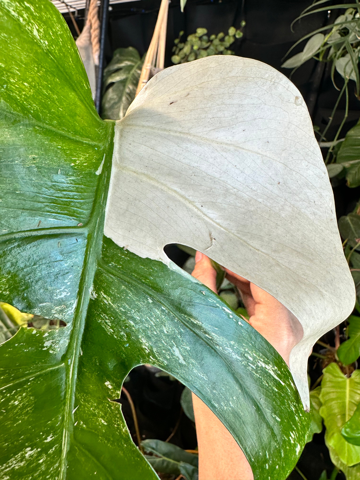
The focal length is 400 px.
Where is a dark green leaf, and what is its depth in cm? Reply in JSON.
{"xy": [120, 82], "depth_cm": 69.7}
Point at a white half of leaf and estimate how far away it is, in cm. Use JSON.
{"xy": [234, 187], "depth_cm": 27.2}
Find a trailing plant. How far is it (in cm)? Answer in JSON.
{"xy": [205, 44], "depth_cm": 64.4}
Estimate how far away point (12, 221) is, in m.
0.275
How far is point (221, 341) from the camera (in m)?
0.278
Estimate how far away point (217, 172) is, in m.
0.275
